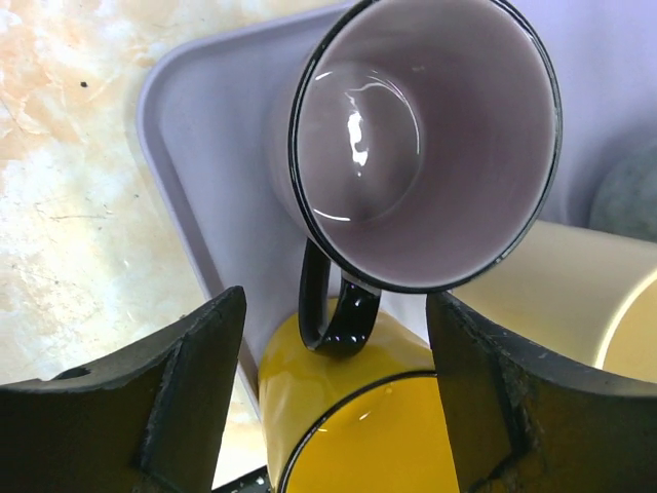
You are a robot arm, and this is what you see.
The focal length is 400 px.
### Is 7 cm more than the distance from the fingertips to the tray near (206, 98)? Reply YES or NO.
NO

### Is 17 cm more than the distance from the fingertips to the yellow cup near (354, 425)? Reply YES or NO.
YES

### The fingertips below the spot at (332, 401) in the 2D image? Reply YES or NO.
NO

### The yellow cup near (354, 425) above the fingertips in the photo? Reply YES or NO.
NO

